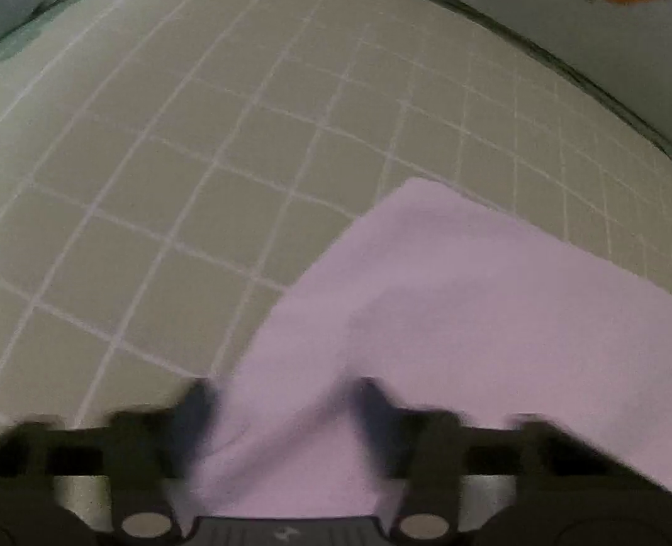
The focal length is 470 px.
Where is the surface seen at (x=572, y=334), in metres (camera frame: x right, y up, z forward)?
(0.114, -0.029, 0.203)

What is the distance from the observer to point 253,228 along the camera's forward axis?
0.602 ft

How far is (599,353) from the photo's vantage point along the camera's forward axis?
7.95 inches

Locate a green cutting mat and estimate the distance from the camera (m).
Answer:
[159,134], 0.189 m

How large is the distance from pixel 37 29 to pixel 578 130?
1.146 ft

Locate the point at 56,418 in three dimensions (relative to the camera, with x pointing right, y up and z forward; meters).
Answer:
(-0.091, -0.049, 0.130)

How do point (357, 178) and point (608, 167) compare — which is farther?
point (608, 167)

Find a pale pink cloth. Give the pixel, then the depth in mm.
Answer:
(507, 325), 194 mm

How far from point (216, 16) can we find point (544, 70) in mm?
240

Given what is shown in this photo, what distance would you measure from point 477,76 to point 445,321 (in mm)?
179

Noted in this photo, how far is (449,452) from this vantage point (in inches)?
3.23

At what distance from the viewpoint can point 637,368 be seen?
0.203 metres

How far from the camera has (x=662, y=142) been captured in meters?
0.333

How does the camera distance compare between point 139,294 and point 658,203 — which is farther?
point 658,203

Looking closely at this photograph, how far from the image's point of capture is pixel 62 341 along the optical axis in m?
0.142

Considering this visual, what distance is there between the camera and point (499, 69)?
289mm

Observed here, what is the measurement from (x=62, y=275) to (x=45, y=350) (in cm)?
2.9

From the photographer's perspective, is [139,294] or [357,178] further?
[357,178]

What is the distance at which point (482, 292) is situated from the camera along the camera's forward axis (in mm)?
198
